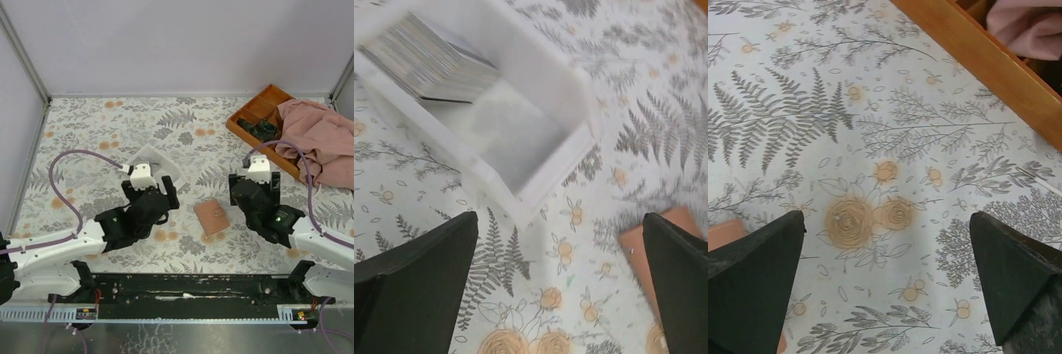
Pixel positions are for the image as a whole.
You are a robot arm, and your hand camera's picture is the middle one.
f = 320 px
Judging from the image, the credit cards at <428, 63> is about 9.2 cm long.
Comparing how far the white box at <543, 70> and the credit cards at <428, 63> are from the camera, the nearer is the credit cards.
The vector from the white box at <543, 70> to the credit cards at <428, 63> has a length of 9.0 cm.
